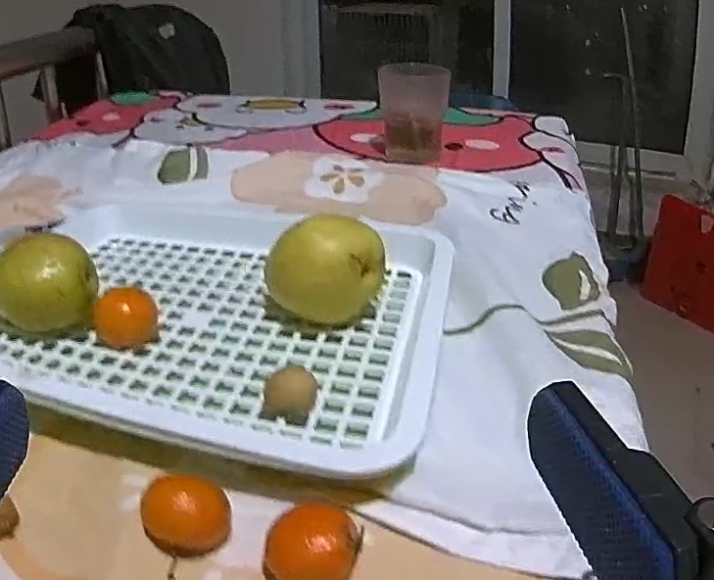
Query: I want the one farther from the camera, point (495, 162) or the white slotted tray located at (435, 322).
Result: I'd go with point (495, 162).
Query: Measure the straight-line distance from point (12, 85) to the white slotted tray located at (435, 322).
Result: approx 208.4cm
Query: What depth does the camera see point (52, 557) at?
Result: 23.1cm, roughly.
